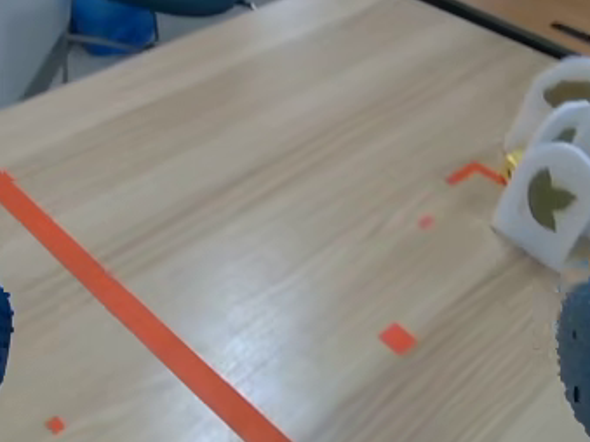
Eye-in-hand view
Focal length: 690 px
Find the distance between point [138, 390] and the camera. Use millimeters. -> 392 mm.
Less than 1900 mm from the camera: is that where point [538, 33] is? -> Yes.
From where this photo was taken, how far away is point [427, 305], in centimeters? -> 47.1 cm.
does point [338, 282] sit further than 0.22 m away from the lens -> Yes.
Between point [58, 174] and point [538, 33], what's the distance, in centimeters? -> 54.6 cm.
